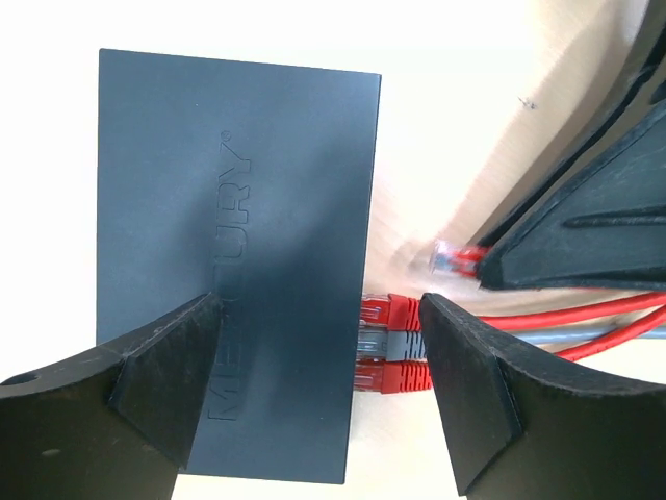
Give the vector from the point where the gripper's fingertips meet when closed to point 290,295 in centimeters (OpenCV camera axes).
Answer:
(-1.1, -0.2, 0.2)

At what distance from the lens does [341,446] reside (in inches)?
6.28

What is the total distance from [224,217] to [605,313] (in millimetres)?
161

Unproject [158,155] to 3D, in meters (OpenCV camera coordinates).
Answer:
(-0.063, -0.035, 0.144)

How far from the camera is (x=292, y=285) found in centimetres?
15.1

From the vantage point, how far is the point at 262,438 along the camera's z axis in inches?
6.22

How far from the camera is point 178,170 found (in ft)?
0.474

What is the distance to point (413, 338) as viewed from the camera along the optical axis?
0.542 ft

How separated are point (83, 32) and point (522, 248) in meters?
0.190

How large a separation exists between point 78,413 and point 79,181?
0.434 feet

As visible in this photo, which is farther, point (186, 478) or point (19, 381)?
point (186, 478)

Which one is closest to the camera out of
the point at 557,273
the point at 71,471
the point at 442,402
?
the point at 71,471

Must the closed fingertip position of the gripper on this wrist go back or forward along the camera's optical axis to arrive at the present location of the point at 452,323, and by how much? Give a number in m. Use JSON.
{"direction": "back", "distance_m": 0.036}

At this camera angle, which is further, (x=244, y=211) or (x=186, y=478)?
(x=186, y=478)

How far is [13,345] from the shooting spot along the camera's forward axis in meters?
0.175

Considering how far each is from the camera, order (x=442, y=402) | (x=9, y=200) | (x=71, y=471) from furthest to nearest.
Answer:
1. (x=9, y=200)
2. (x=442, y=402)
3. (x=71, y=471)

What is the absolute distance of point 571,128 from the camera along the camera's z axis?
17.1 centimetres

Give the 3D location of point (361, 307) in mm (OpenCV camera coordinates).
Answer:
(10, 20, 161)

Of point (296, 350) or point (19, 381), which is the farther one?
point (296, 350)

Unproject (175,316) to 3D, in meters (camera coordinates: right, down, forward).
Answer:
(-0.046, 0.017, 0.117)

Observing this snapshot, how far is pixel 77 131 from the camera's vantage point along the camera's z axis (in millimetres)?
165

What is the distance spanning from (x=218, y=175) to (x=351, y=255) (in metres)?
0.056

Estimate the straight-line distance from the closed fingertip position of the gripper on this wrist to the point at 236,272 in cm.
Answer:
3.2

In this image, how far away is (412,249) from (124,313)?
0.117 meters

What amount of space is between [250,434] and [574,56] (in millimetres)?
202

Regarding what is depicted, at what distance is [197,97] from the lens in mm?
141

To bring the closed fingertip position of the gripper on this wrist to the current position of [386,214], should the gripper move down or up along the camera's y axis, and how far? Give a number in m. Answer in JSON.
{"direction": "up", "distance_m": 0.034}
